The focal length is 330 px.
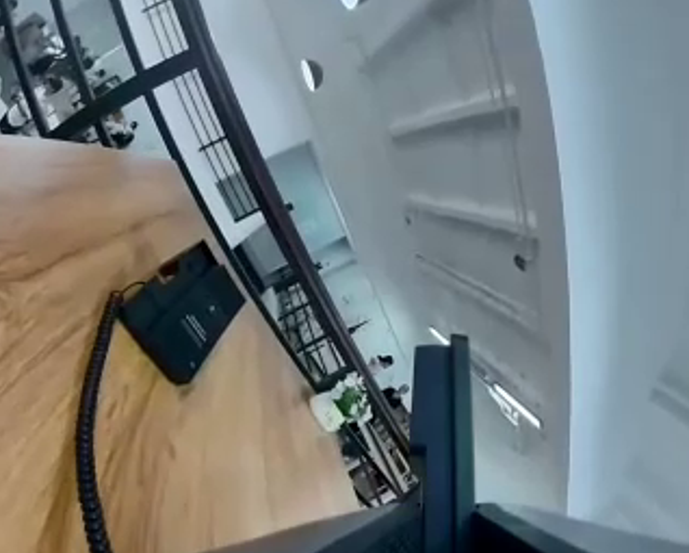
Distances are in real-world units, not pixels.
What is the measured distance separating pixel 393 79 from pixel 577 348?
517.4 cm

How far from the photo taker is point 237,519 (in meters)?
0.34

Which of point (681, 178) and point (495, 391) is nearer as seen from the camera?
point (681, 178)

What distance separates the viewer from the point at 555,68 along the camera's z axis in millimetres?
1166

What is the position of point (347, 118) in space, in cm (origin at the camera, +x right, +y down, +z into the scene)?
(-2.9, -284.5, 585.7)

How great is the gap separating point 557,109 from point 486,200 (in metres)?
3.13

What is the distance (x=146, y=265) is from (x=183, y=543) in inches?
15.51

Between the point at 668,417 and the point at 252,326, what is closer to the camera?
the point at 252,326

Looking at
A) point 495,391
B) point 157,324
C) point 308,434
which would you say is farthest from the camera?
point 495,391

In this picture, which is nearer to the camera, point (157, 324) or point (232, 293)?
point (157, 324)

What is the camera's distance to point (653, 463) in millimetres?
2377

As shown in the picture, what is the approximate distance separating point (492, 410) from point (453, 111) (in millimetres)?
4889

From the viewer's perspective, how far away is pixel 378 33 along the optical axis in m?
4.69

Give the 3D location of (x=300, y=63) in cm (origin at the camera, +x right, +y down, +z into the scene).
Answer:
(-88.3, -359.6, 539.3)

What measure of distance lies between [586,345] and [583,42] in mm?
1778

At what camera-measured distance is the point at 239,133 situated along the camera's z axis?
3.507 feet

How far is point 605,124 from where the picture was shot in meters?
1.31

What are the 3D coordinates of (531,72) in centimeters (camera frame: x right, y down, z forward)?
(76.3, -95.0, 122.0)

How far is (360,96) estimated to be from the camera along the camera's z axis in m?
5.71

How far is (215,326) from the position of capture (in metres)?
0.48

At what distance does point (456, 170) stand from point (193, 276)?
478.6 cm

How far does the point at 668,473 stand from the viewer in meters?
2.15

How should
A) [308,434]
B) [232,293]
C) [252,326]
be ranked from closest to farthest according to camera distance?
[232,293] → [308,434] → [252,326]
